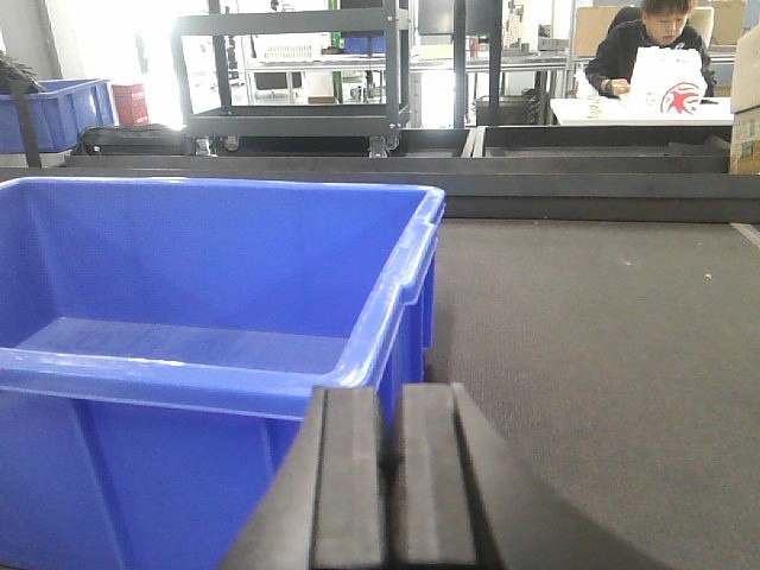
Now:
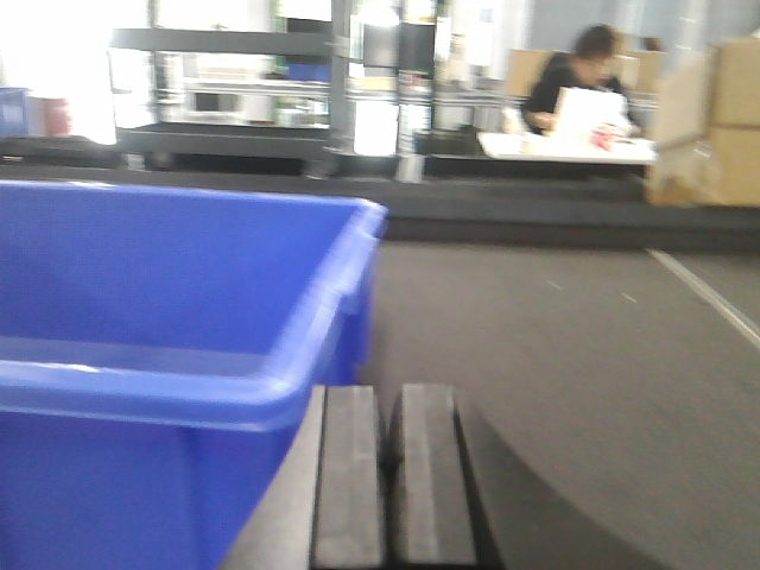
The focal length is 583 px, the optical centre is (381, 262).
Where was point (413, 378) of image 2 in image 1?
[480, 361]
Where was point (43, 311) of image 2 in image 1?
[131, 299]
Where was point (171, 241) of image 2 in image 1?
[244, 232]
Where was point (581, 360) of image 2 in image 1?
[655, 342]
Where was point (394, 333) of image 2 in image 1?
[461, 315]
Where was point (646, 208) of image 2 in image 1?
[726, 178]
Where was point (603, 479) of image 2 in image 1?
[678, 467]
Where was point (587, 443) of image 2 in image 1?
[661, 430]
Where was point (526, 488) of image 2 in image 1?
on the gripper
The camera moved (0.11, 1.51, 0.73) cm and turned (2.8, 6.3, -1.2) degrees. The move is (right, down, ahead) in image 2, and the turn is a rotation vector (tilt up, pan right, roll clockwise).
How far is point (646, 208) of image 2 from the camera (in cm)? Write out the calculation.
Match in image 1: (726, 178)
Lens distortion: small
Without the rotation = (726, 178) rotated by (-2.8, -6.3, 1.2) degrees = (644, 217)
Parallax in y = 217 - 208 = 9 px, too small to triangulate
Estimated depth ≈ 96.4 cm
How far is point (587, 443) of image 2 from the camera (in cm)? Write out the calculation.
Match in image 1: (661, 430)
Lens distortion: small
Without the rotation = (661, 430) rotated by (-2.8, -6.3, 1.2) degrees = (586, 458)
Parallax in y = 458 - 443 = 15 px
Pixels from centre = 458 - 262 = 196 px
Depth = (focal length · move down - pixels from centre · move ahead) / parallax = (583 · 1.51 - 196 · 0.73) / 15 = (880.33 - 143.08) / 15 = 737.25 / 15 = 49.1 cm
